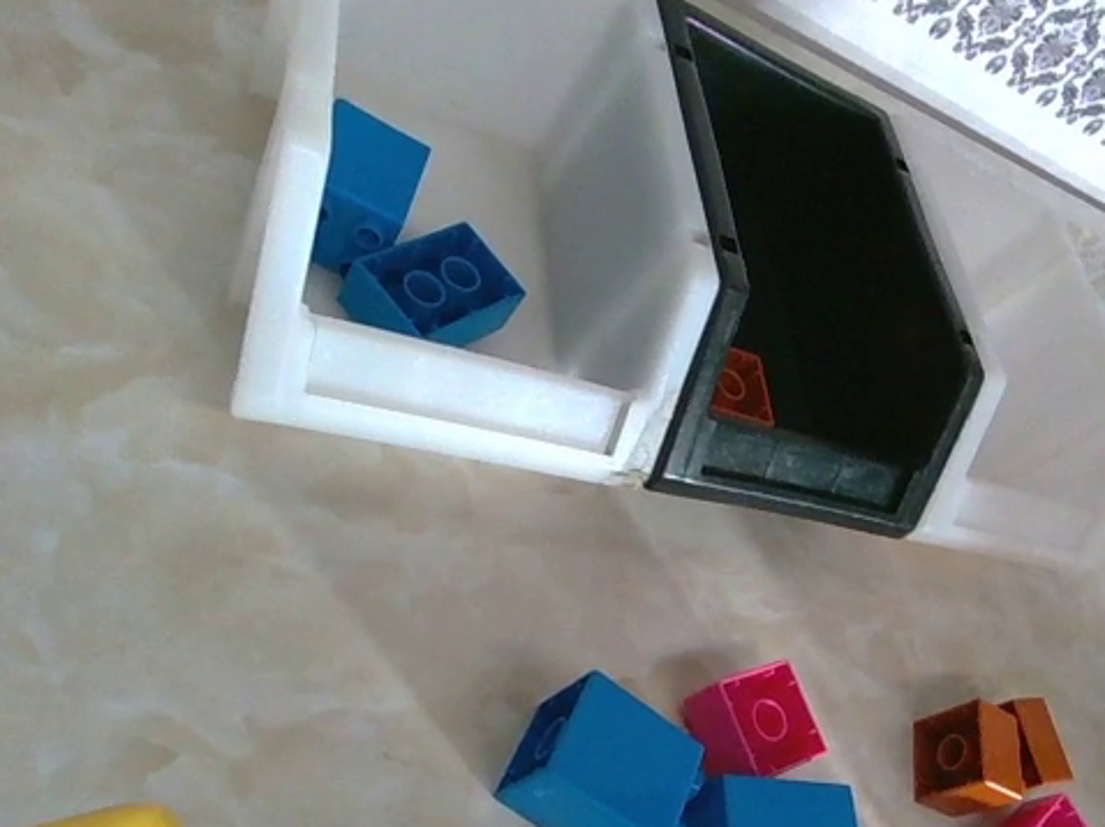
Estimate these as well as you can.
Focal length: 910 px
Query: Across the image, toward the blue brick at (604, 772), which way does the orange brick at (967, 744) need to go? Left or right?
Result: left
Query: Versus the pink brick at (752, 721), is the orange brick at (967, 744) further right or further left in the image?
Result: right
Query: Would you say the orange brick at (967, 744) is narrower than 5 centimeters? Reply YES or NO.
Result: YES
